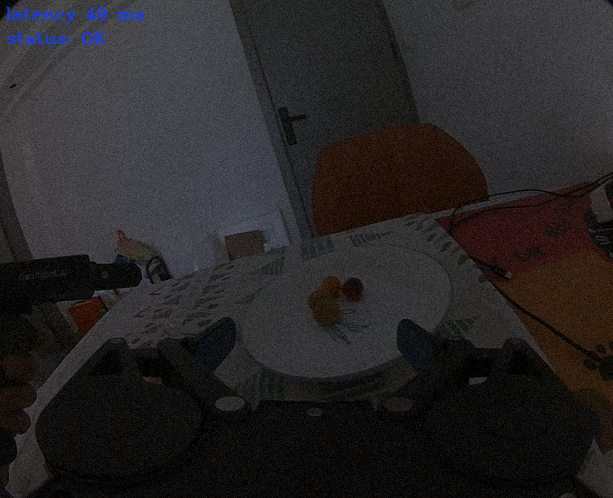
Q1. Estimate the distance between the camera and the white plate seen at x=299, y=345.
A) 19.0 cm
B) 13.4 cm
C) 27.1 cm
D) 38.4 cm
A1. C

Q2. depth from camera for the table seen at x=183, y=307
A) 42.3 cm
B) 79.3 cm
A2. A

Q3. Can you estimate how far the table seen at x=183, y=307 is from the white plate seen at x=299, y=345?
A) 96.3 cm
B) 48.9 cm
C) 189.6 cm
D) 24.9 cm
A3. D

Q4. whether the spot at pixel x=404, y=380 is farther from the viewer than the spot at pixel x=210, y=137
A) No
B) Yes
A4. A

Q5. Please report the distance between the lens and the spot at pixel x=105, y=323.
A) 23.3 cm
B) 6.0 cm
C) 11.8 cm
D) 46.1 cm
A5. D

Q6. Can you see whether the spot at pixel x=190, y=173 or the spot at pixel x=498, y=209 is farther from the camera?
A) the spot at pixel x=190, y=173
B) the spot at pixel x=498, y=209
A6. A

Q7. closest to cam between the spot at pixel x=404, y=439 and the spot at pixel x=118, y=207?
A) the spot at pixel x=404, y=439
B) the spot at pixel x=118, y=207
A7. A

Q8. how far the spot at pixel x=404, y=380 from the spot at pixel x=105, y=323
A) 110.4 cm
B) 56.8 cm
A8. B

